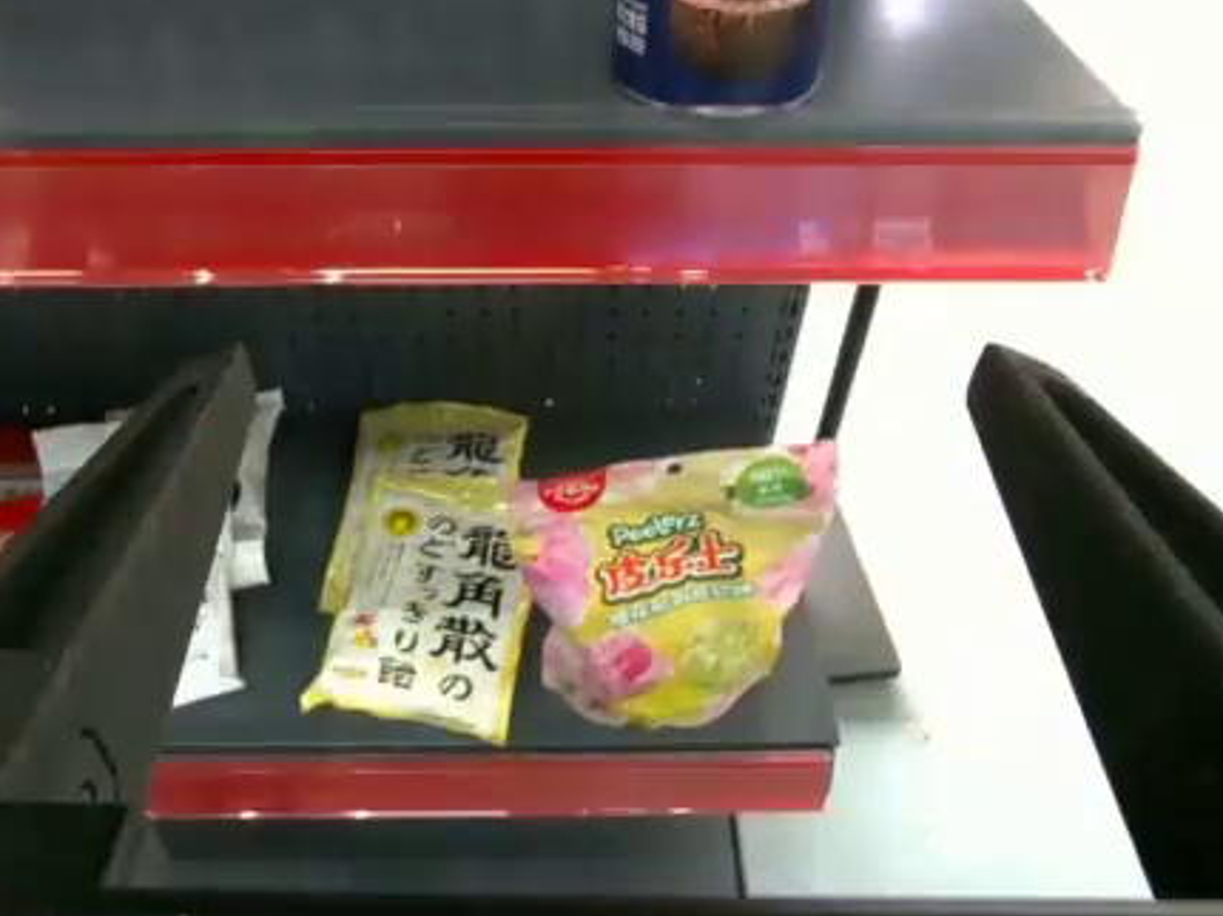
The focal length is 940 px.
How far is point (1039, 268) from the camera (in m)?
0.286
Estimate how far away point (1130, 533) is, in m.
0.092
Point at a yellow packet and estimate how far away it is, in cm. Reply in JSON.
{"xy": [425, 567], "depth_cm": 65.4}
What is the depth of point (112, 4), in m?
0.350
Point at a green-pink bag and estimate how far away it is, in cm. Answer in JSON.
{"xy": [686, 581], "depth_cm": 53.3}
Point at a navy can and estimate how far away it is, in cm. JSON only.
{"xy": [732, 1], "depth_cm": 25.5}
